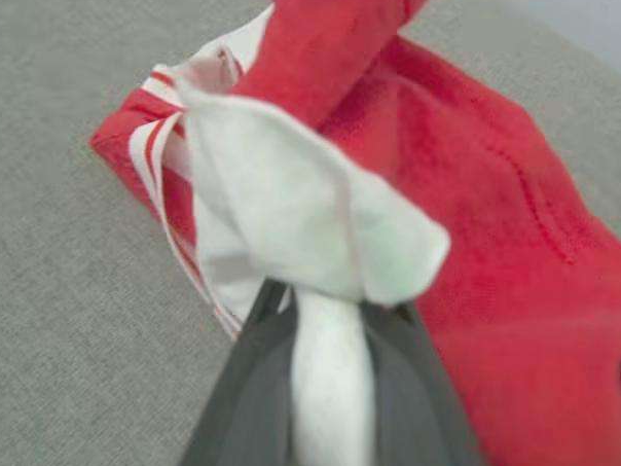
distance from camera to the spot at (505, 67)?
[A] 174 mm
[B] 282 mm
B
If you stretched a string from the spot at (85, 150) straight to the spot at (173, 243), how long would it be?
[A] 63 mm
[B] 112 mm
A
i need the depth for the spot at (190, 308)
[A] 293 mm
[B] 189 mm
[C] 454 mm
B
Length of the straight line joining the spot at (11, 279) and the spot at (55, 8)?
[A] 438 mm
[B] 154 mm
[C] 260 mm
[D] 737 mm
B
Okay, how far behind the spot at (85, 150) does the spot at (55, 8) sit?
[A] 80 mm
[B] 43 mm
B
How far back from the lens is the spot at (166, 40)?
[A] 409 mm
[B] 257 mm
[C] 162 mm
B
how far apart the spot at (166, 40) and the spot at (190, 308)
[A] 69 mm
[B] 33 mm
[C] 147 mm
C
